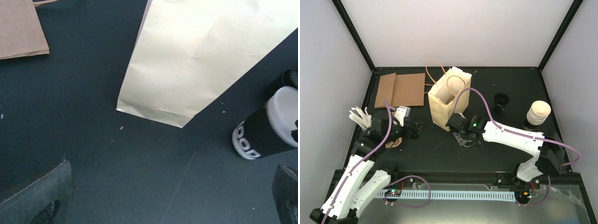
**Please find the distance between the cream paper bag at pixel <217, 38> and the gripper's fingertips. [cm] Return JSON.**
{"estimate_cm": 13.6}

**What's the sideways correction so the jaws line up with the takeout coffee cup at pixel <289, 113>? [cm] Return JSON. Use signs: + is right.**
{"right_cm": 14.9}

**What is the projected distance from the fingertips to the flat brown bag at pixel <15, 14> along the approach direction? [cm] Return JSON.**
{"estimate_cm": 27.1}

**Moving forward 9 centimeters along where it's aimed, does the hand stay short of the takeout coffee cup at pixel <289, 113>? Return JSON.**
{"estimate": true}

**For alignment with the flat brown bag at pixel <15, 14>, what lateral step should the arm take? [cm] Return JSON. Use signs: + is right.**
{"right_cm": -23.8}

